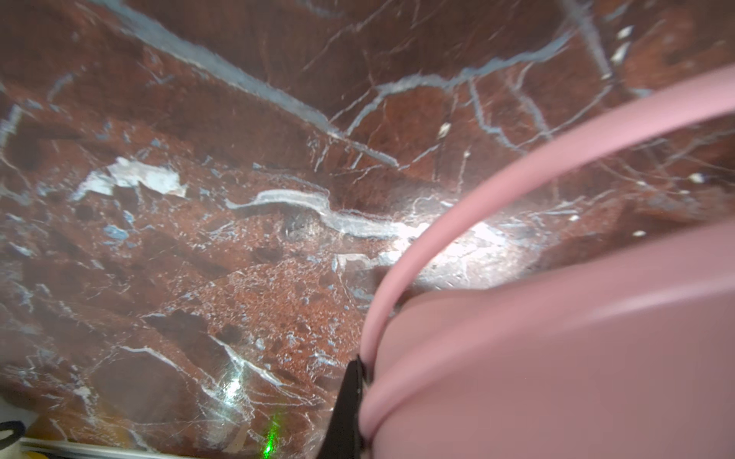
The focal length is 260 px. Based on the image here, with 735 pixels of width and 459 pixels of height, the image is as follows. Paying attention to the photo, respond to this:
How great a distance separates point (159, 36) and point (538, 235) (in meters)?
0.165

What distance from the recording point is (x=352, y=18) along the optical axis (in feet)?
0.279

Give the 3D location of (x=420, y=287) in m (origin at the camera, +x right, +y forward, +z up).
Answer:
(0.027, 0.131, -0.028)

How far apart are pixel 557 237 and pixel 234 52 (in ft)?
0.487

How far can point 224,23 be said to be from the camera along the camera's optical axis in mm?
87

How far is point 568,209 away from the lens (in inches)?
4.32

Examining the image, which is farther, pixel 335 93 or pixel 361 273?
pixel 361 273

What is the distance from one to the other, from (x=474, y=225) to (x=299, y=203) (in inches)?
3.01

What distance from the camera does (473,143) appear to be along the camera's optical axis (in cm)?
10.0

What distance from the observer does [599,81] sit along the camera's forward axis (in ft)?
0.293

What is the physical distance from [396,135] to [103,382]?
0.820 feet

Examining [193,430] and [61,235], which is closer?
[61,235]

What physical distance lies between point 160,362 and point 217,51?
0.178 m

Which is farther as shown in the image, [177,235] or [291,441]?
[291,441]

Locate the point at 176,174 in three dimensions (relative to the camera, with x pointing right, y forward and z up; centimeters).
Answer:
(-8.2, 11.1, 2.2)

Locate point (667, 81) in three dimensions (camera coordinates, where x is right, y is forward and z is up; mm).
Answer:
(104, 89, 47)

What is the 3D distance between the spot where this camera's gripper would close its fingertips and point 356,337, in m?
0.055

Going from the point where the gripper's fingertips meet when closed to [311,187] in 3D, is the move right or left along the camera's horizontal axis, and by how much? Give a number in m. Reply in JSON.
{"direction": "left", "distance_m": 0.023}

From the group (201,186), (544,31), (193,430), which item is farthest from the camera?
(193,430)

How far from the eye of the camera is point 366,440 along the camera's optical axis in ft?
0.201

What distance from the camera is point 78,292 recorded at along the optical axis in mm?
144

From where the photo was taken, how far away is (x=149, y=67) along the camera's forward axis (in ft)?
0.309

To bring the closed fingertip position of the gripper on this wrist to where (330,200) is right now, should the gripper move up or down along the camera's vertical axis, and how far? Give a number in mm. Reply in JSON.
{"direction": "up", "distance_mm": 62}

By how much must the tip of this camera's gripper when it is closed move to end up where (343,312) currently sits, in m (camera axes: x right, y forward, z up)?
(-0.012, 0.047, 0.008)

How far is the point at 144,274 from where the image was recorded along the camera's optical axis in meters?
0.136

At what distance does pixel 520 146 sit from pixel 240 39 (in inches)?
4.28

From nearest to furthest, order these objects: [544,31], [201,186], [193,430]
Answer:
[544,31], [201,186], [193,430]
